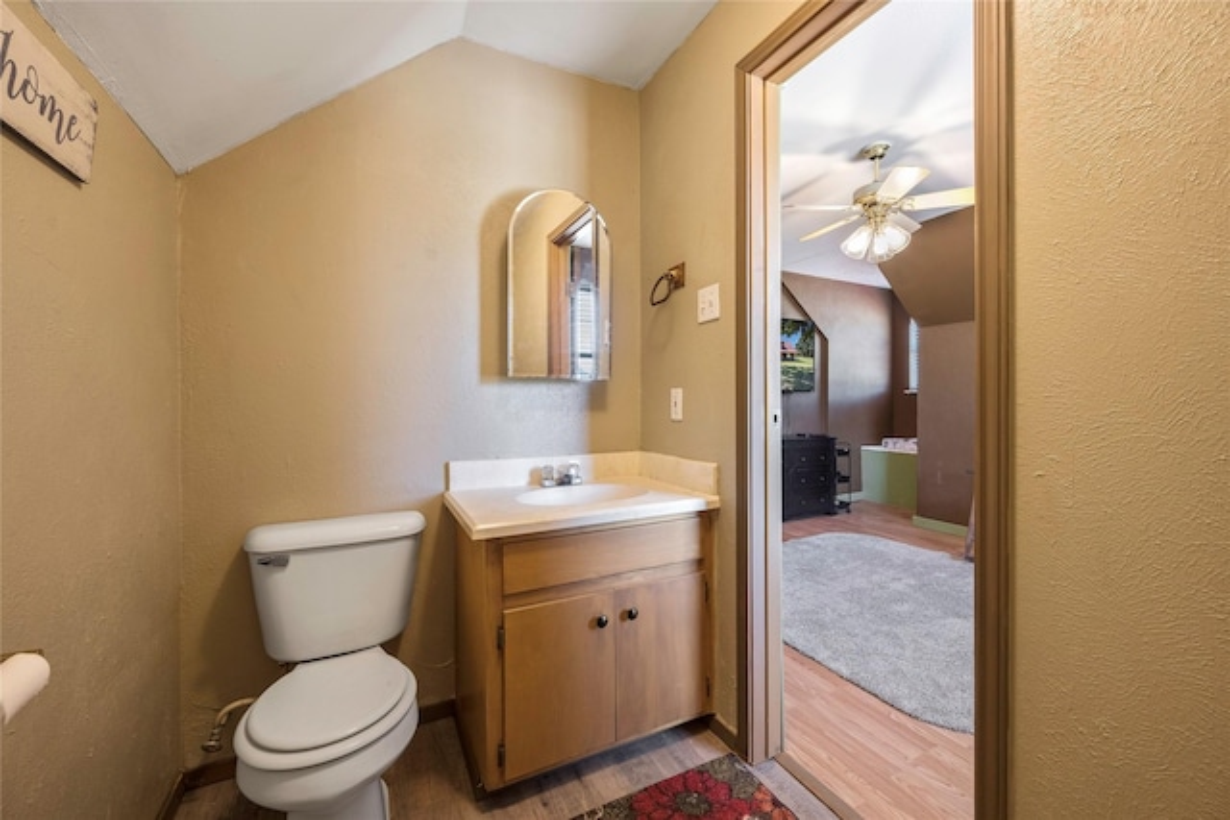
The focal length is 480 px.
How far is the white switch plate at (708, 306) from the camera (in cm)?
161.3
